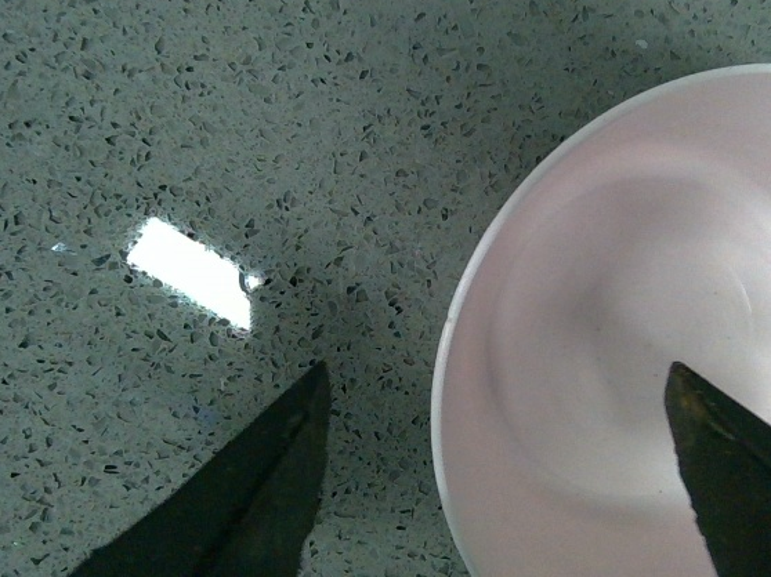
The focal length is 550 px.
**Question:** Tell me the up/down offset of the plate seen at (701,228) relative to the end effector's line of sight in the wrist image.
**Answer:** up: 0.007 metres

**Question:** Question for the scene: gripper goes 0.07 metres ahead in its facing direction — is the plate still beyond it? (Y/N)
**Answer:** N

**Question:** Estimate the left/right move needed to align the gripper with the plate.
**Answer:** right: 0.055 metres

